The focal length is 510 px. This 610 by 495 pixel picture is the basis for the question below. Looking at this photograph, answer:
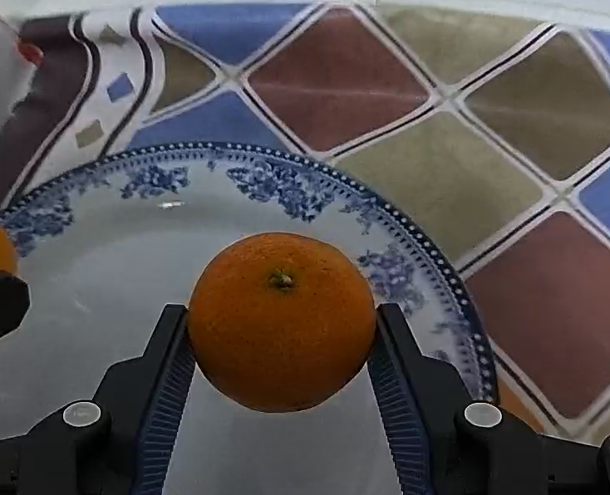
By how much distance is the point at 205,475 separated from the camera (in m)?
0.145

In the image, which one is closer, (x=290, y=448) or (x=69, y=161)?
(x=290, y=448)

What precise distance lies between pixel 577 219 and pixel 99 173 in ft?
0.675

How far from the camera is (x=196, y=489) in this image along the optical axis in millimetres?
143

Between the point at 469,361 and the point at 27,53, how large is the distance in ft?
0.910

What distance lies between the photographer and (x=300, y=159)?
0.205 metres

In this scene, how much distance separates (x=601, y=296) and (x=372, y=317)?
0.116 meters

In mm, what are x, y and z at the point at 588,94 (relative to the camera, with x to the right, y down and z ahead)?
(139, -69, 212)

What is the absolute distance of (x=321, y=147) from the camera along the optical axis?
0.738 ft

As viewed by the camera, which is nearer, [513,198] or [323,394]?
[323,394]

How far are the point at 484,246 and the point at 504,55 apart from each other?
0.094 m

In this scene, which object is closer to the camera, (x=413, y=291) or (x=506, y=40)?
(x=413, y=291)

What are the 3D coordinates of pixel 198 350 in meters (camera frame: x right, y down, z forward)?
(-0.023, 0.023, 0.110)

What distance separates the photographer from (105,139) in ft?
0.776

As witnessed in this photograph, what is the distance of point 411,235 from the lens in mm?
180

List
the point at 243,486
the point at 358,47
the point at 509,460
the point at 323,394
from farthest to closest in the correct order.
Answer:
the point at 358,47, the point at 243,486, the point at 323,394, the point at 509,460

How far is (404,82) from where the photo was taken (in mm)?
233

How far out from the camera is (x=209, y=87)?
0.831 feet

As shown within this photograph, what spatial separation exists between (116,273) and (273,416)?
82mm

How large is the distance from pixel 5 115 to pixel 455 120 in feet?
0.792

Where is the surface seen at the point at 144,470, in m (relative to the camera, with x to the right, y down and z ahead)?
(-0.025, 0.037, 0.074)

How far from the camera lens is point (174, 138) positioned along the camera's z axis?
235mm

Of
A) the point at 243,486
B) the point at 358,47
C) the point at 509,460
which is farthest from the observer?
the point at 358,47
